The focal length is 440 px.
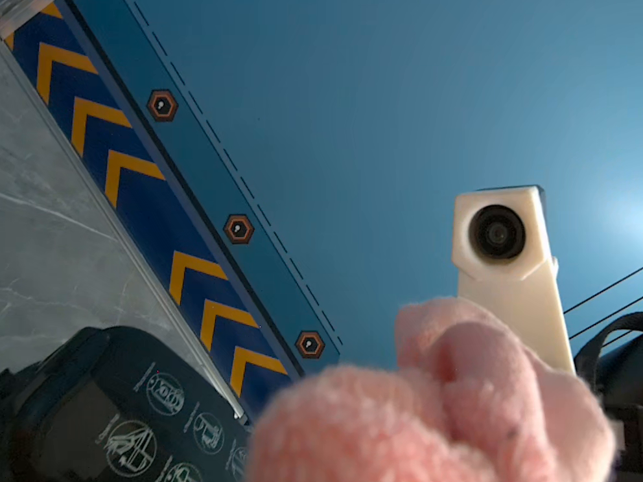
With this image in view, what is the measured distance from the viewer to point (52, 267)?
22.13 inches

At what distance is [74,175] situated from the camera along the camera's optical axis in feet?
2.164

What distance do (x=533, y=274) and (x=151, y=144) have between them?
0.662m

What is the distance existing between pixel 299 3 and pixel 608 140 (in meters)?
0.464

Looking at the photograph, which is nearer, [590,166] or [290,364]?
[590,166]

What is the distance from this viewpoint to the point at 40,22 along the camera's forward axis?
72.7 centimetres

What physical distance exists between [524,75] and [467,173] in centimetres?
14.8

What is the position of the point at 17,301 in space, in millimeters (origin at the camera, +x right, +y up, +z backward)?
(-283, -53, -514)

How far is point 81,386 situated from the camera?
0.770 feet

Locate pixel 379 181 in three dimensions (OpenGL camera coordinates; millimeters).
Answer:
(87, 81, -628)

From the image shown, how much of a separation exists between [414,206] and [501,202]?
0.464 m

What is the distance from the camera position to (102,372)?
24.6 centimetres

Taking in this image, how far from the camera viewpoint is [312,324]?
700 millimetres

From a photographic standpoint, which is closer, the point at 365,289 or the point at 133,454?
the point at 133,454

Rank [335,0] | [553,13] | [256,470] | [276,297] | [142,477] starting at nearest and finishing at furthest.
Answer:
[256,470]
[142,477]
[553,13]
[335,0]
[276,297]

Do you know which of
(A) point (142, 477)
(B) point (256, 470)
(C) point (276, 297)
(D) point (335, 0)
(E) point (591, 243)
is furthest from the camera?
(C) point (276, 297)

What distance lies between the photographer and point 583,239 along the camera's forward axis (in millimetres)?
554

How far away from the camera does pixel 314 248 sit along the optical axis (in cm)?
67.6

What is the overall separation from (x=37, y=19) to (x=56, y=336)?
1.504 ft

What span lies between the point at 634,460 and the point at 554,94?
523mm

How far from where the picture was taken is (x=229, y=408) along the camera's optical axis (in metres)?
0.294

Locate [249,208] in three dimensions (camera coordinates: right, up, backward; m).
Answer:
(-0.097, 0.046, -0.693)

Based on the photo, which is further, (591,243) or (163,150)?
(163,150)
